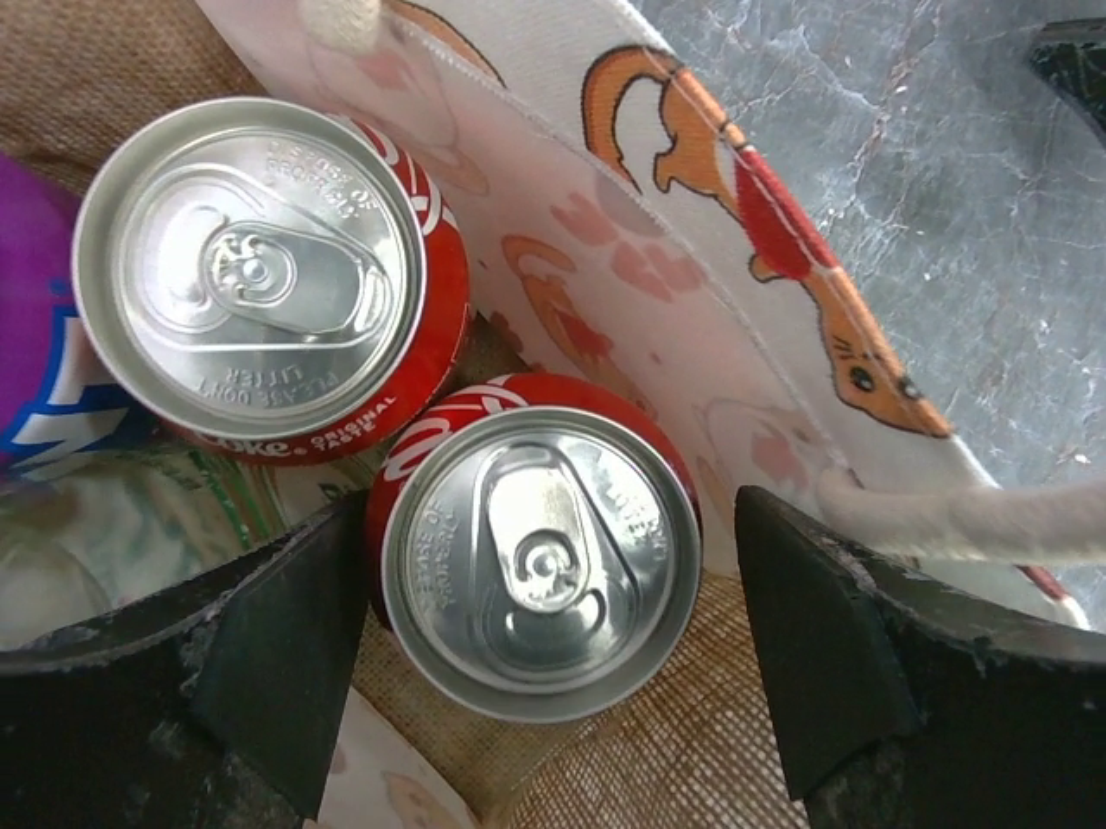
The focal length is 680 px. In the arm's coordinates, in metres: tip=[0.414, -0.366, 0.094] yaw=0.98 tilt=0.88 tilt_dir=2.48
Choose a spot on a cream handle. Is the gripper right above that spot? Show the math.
Cream handle: pixel (968, 518)
Where the gripper would land: (552, 500)
Error right in the picture ≈ 0.044 m
Error up in the picture ≈ 0.007 m (measured in the arm's xy plane; from this camera angle, the point appears below the landing spot)
Picture right, in the arm's axes = (cos(yaw), sin(yaw)) = (cos(0.98), sin(0.98)) = (0.557, 0.830)
Picture up, in the arm's axes = (-sin(yaw), cos(yaw)) = (-0.830, 0.557)
Move = error right × picture right + error up × picture up = 0.044 × (0.557, 0.830) + 0.007 × (-0.830, 0.557) = (0.019, 0.040) m
New position = tip + move = (0.414, -0.366) + (0.019, 0.040) = (0.433, -0.326) m
Length of the move = √(0.019² + 0.040²) = 0.044 m
Lined up (within 0.02 m)? 0.044 ≥ 0.02, so no
